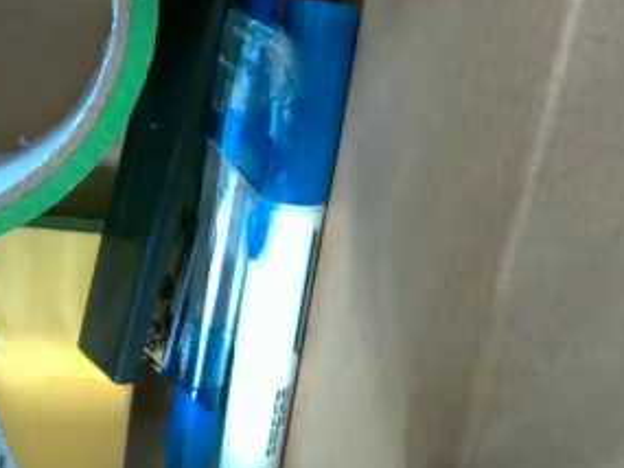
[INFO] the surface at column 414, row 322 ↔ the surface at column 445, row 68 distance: 0.037 metres
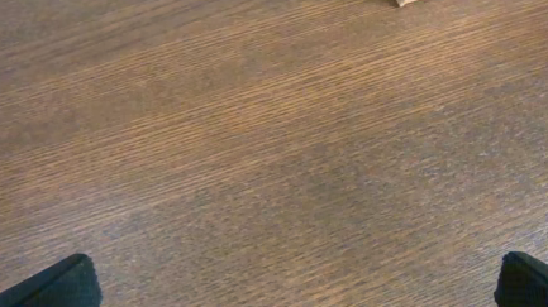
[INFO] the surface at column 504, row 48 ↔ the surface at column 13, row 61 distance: 0.282 metres
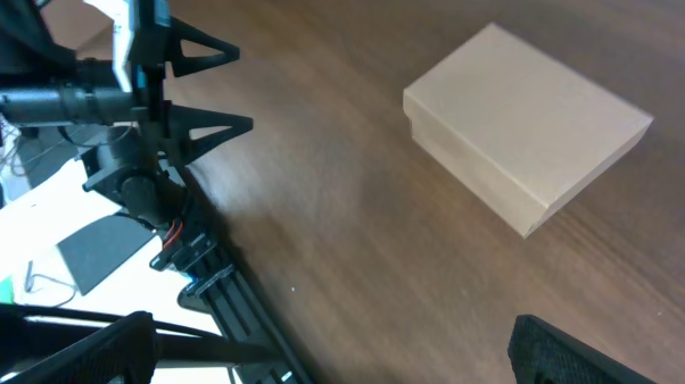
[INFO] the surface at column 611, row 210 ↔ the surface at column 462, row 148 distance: 0.189 metres
